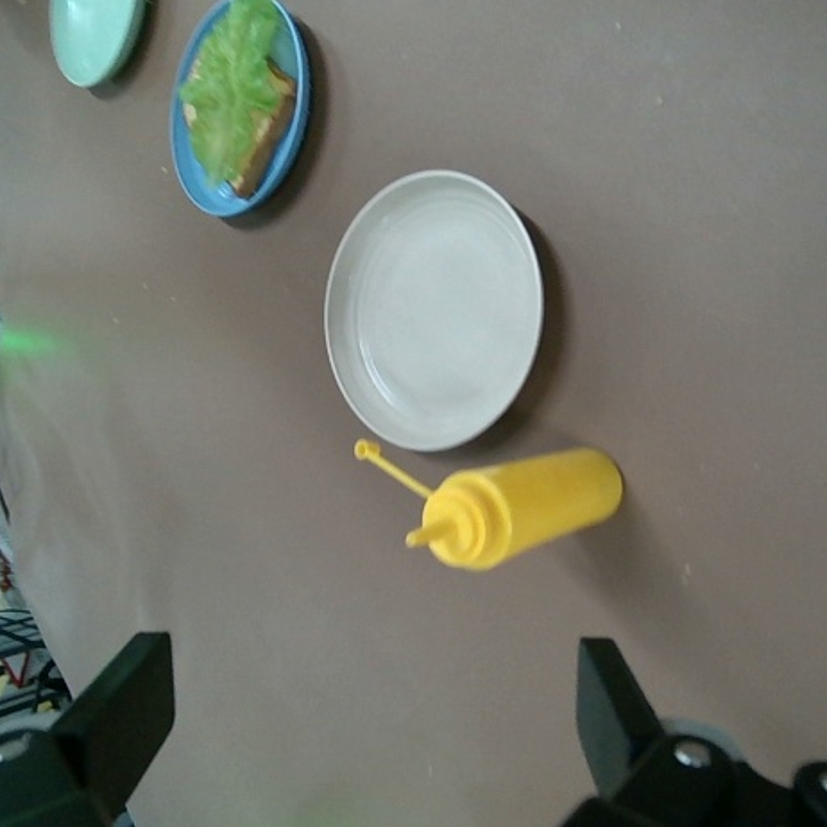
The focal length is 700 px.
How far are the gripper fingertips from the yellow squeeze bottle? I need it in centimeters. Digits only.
16.4
